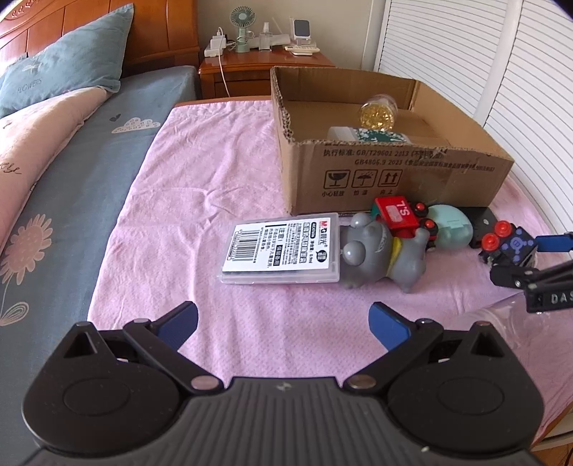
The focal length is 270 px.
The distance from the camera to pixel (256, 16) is 85.8cm.
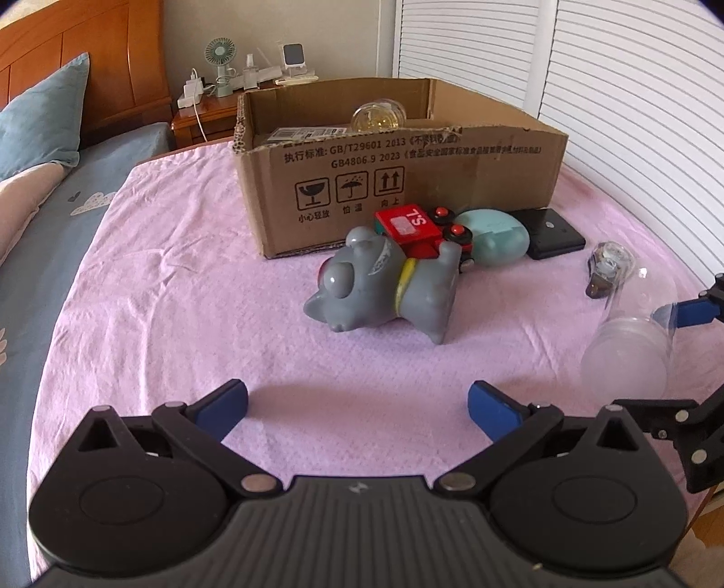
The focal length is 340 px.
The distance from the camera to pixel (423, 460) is 12.9cm.
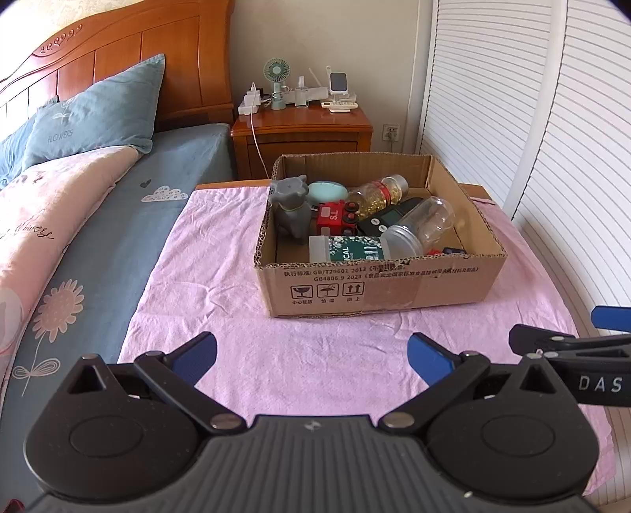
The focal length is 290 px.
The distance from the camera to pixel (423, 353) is 11.7cm.
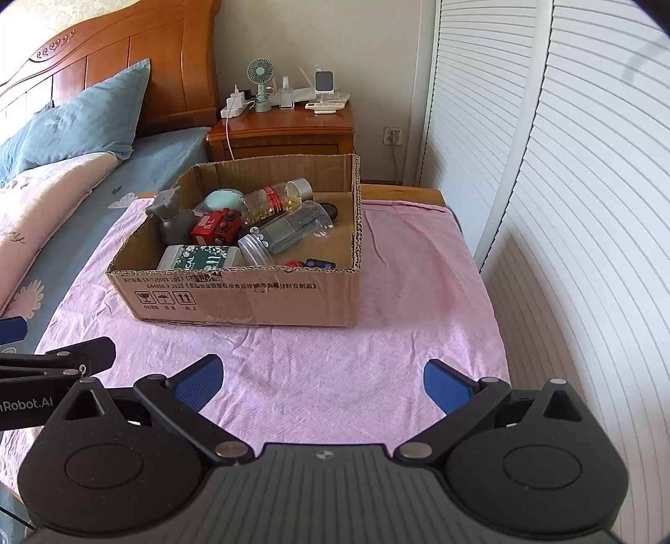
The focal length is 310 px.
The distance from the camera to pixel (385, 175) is 140.0cm.
